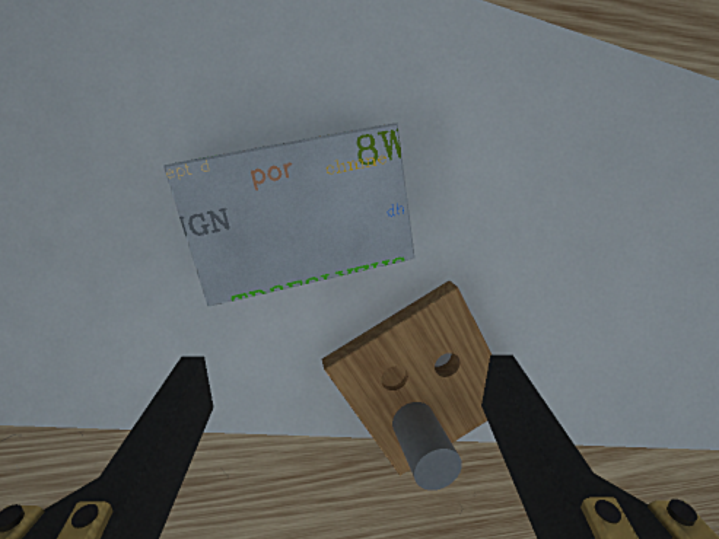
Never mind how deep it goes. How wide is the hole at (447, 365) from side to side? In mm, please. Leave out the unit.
14

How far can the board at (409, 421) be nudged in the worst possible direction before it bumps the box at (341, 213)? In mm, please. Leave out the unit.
33

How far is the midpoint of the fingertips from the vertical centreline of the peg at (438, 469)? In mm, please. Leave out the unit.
78

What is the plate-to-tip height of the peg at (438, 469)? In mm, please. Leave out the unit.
33

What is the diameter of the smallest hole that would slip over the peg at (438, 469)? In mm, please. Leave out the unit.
23

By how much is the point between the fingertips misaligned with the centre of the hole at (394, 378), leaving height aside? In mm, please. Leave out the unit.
50

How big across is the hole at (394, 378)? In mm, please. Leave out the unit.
14

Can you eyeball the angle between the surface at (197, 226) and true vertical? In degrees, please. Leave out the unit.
90

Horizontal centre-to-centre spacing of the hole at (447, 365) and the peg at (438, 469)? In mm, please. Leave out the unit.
36

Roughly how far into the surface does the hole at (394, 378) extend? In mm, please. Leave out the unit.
4

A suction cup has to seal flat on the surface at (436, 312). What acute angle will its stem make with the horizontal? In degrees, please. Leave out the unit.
89

